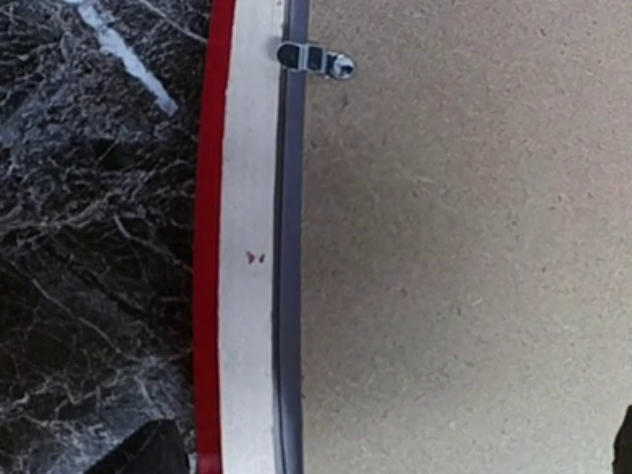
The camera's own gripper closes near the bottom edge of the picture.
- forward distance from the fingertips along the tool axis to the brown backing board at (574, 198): 9.3 centimetres.
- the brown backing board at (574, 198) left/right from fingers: Right by 5.8 centimetres.
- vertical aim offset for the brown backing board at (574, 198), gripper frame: Up by 0.4 centimetres.
